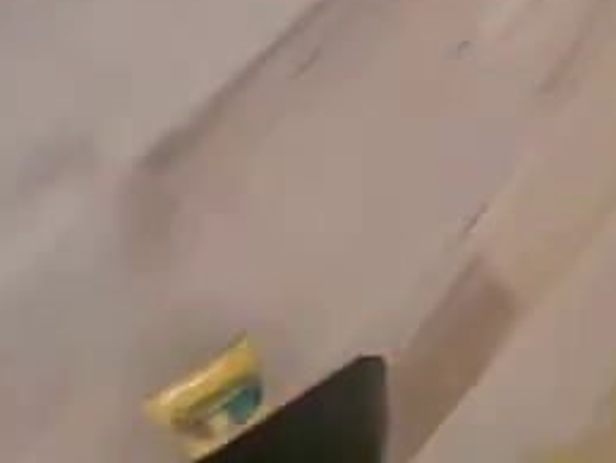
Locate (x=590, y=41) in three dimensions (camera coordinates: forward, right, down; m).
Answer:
(0.291, 0.110, -0.075)

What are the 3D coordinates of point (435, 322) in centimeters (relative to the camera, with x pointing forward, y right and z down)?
(26.9, 4.5, 3.2)

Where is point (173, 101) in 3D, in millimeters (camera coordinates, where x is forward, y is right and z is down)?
(262, -40, -41)

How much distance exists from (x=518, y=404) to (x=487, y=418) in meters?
0.01

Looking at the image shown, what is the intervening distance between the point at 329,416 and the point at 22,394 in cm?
18.4

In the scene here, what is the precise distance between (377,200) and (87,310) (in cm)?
9.7

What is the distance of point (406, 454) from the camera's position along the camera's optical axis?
0.26 meters

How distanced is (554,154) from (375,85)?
0.07 meters

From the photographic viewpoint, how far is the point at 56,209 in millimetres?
253

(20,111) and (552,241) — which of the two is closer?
(20,111)

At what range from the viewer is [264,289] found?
0.854 feet

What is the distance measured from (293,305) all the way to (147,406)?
0.174ft

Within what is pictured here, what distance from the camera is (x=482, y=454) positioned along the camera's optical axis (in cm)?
26.6

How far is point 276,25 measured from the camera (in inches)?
10.63

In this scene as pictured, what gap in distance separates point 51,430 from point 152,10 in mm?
132

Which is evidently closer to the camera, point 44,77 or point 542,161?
point 44,77

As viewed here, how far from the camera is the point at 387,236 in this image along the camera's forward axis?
269 mm

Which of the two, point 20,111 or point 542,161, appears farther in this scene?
point 542,161

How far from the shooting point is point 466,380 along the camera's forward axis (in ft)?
0.88

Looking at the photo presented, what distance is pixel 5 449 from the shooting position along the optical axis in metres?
0.24

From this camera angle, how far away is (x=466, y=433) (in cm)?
26.6
